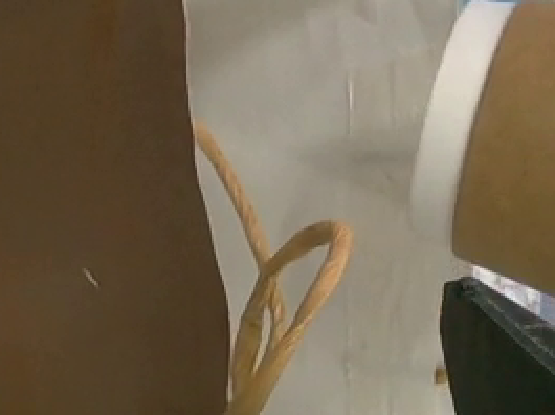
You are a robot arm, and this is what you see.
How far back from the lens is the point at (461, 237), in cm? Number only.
19.2
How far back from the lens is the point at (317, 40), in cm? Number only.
32.4
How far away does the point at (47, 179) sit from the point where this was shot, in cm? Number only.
26.2
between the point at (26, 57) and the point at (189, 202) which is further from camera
point at (26, 57)
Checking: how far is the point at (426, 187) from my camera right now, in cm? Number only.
18.8
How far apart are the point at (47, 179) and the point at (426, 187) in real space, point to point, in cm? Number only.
13.1
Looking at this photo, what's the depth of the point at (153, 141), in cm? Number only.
21.6
